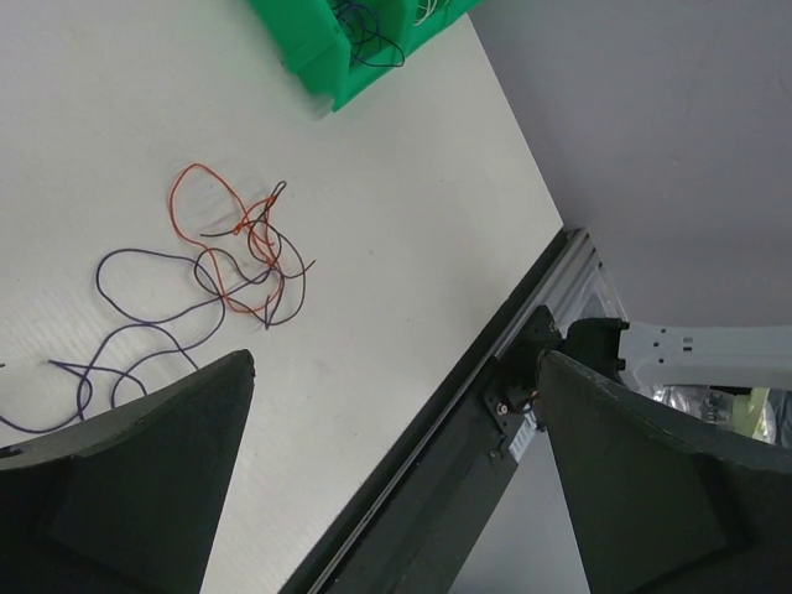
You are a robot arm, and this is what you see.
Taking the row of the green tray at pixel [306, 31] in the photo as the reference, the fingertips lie below it.
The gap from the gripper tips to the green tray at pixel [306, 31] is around 388 millimetres.
